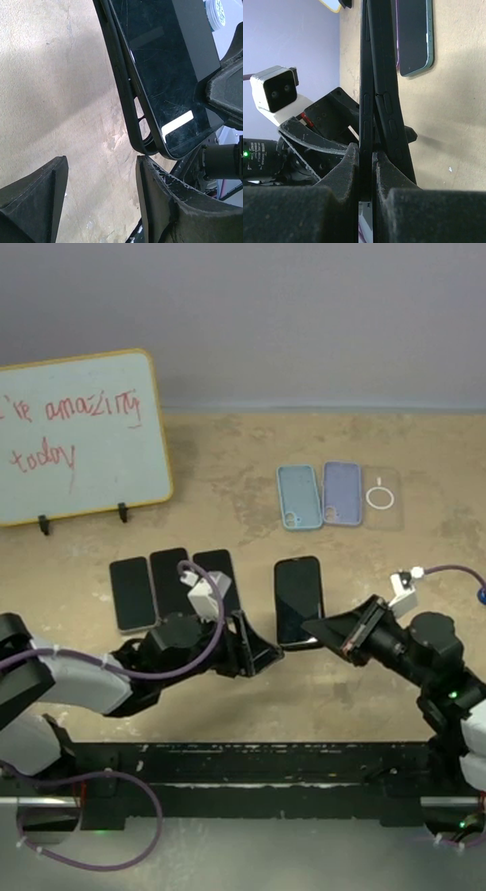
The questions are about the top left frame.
pixel column 226, row 105 vs the black phone case seen at column 133, row 114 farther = pixel column 226, row 105
pixel column 86, row 137 camera distance = 22 cm
camera range to pixel column 61, row 75 = 21 cm
pixel column 159, row 144 depth from viewpoint = 12 cm
the black phone case seen at column 133, row 114 → pixel column 86, row 137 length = 11 cm
